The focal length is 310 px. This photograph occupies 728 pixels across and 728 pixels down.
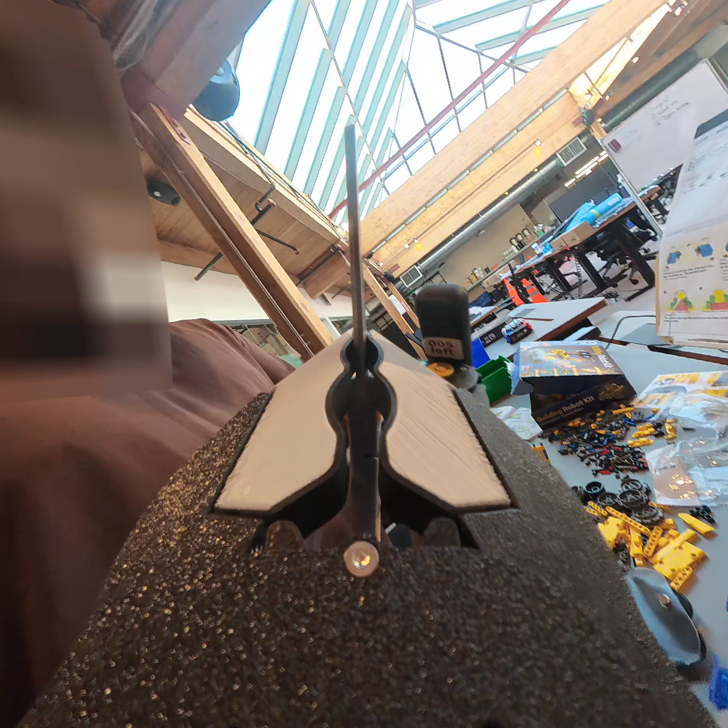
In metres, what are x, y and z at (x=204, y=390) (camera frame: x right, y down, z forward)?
(-0.197, 0.033, 0.379)

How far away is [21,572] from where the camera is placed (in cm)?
22.3

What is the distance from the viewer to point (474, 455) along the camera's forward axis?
0.07 m

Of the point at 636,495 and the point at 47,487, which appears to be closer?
the point at 47,487

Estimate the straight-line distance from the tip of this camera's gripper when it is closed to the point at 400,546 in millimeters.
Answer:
545

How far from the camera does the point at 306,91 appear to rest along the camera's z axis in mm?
4498

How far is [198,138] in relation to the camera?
2.24 metres

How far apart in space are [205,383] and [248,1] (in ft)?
7.05

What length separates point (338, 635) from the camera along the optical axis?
43 mm

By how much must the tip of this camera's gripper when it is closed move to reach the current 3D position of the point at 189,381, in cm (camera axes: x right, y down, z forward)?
(-21.4, 3.6, 22.3)

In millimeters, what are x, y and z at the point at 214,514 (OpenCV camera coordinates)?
(-30, 31, 62)

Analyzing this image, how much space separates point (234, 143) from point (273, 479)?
3.64 m

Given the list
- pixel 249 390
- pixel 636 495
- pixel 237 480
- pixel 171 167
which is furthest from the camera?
pixel 171 167

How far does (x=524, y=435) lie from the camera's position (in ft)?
2.86

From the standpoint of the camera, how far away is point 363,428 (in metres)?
0.13

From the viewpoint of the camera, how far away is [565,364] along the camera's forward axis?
83.1 cm

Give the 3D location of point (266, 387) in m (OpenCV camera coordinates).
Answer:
(-0.143, 0.034, 0.448)

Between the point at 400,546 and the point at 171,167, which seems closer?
the point at 400,546

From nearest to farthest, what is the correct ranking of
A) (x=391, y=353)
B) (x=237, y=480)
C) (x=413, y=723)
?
(x=413, y=723), (x=237, y=480), (x=391, y=353)

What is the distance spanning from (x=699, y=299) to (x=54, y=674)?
41.79 inches

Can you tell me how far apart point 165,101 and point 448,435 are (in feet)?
7.81

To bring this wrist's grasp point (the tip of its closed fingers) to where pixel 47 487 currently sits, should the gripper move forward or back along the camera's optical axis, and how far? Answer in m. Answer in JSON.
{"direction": "forward", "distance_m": 0.088}

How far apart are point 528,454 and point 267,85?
5269 mm

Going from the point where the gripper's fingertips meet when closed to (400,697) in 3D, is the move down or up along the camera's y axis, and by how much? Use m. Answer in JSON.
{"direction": "down", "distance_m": 0.056}

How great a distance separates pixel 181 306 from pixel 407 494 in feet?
11.31

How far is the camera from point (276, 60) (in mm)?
3754
